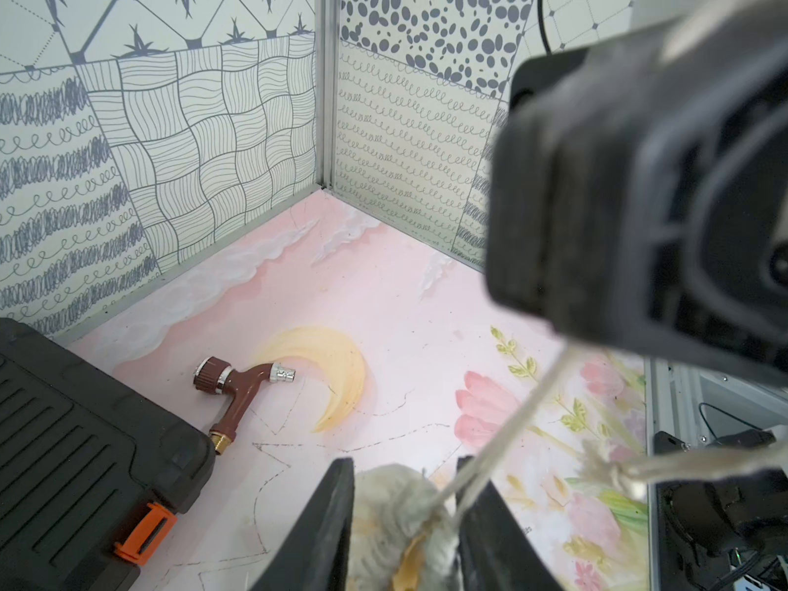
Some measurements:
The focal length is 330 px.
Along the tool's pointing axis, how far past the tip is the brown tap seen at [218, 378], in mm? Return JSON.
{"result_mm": 239}

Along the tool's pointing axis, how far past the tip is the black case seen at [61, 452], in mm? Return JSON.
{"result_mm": 124}

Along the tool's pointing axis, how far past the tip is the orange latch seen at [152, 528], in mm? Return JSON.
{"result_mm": 97}

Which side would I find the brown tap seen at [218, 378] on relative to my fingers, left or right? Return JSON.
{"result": "left"}

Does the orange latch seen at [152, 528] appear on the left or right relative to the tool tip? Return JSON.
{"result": "left"}

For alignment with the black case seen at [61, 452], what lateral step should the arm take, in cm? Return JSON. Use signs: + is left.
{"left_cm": 28.3}

